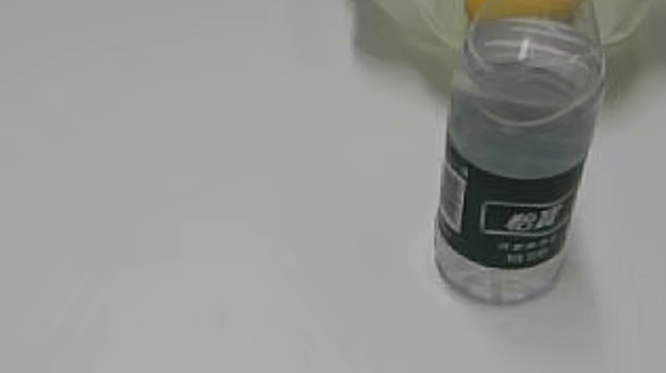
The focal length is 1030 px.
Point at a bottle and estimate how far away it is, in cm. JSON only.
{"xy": [525, 95], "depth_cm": 37.2}
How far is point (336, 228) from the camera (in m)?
0.48
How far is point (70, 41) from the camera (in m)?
0.57
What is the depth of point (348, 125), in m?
0.53
